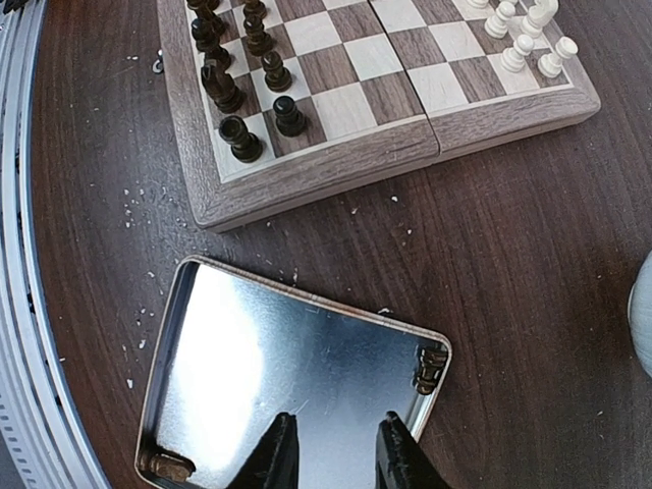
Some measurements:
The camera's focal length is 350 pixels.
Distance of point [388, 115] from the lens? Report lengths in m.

0.183 metres

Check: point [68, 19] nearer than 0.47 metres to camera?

yes

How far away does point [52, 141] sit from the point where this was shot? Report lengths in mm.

218 millimetres

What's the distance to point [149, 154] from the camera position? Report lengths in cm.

21.3 centimetres

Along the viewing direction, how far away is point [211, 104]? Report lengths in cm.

18.8 centimetres

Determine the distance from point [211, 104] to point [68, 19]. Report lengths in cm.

25.0 centimetres

